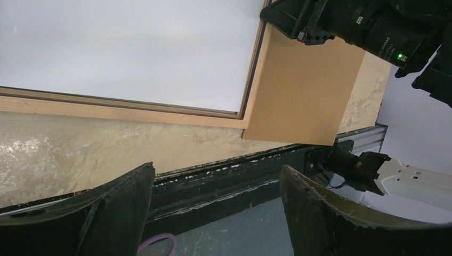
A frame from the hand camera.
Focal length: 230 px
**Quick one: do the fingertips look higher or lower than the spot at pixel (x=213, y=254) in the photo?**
Higher

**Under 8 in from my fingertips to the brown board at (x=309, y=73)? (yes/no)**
No

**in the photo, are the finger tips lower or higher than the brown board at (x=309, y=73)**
Lower

